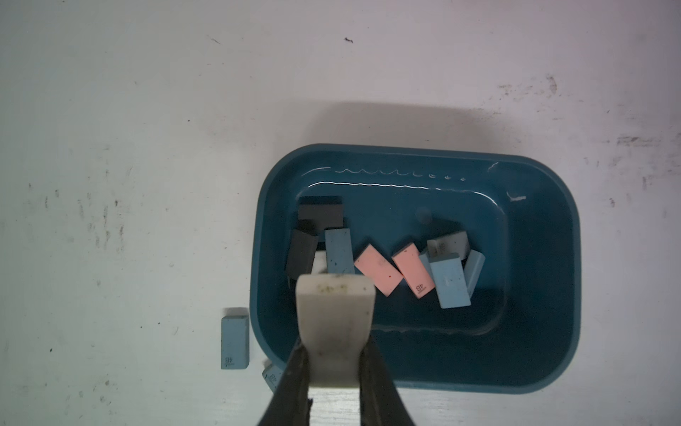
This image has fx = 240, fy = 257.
distance from camera to the whitish eraser at (334, 306) (centimeters)? Tell me briefly. I'd say 7.8 centimetres.
I want to know how far the spot at pixel (401, 98) is from the camera. (in centimeters) Tell me briefly. The spot at pixel (401, 98) sits about 25.5 centimetres away.
In this picture, how far from the camera is the spot at pixel (602, 389) (centimeters)? Tell me briefly. 23.5 centimetres.
